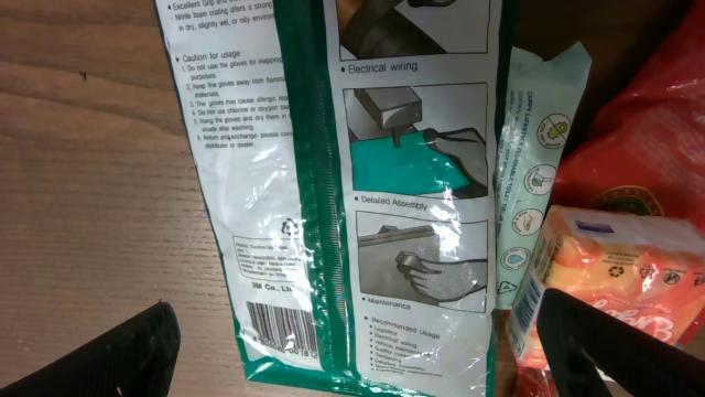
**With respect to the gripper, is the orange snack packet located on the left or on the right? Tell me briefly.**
Confirmed: right.

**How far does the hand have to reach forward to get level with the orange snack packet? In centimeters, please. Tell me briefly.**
3.2cm more.

